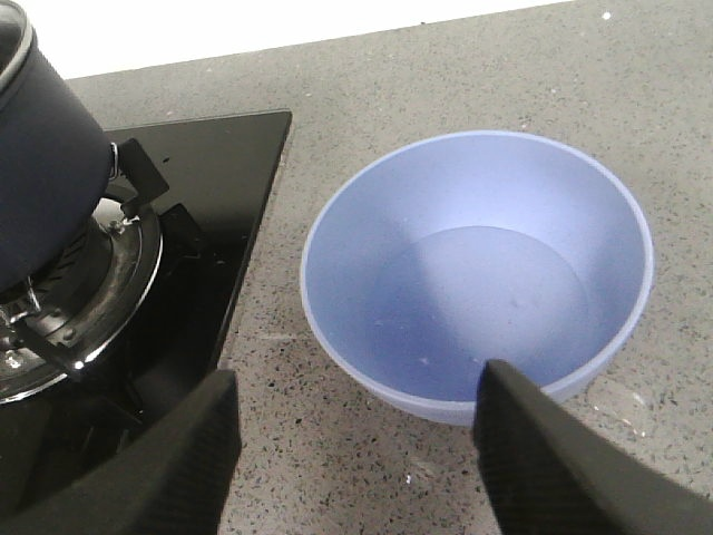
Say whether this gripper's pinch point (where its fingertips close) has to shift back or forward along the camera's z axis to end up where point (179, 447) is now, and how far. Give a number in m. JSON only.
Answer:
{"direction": "back", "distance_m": 0.035}

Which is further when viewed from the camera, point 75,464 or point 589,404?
point 75,464

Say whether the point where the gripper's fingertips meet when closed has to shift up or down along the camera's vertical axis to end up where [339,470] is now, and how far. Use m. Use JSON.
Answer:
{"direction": "down", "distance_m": 0.072}

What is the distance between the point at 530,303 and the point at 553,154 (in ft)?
0.249

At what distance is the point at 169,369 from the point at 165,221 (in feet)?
0.408

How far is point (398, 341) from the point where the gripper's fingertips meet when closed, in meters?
0.171

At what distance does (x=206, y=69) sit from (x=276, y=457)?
0.396m

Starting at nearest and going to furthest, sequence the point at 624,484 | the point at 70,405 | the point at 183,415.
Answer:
1. the point at 624,484
2. the point at 183,415
3. the point at 70,405

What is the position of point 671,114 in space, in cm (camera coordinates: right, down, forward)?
(20.0, -9.1, 35.5)

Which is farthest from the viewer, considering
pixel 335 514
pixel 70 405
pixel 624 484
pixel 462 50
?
pixel 462 50

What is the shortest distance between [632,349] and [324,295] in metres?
0.152

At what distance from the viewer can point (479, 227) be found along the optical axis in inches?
12.27

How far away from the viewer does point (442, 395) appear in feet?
0.872

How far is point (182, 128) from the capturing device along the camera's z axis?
472 millimetres

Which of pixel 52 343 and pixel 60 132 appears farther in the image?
pixel 52 343

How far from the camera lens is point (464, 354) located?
27.7 cm

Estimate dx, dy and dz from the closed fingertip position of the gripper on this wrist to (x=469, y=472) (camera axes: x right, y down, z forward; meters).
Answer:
(0.049, 0.067, 0.134)

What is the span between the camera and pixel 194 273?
36.6cm

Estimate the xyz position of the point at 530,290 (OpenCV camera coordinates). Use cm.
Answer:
(8.9, 1.8, 28.6)

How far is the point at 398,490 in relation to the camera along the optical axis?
253mm

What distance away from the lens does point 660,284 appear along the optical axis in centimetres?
28.5

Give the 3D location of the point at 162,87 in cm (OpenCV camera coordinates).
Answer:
(-19.3, -16.3, 53.2)

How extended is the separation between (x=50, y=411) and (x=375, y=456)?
0.198 metres

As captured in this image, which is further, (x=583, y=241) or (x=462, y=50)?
(x=462, y=50)

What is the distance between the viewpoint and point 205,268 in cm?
36.6

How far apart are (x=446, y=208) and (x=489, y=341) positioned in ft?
0.258

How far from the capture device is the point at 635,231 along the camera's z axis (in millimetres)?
226
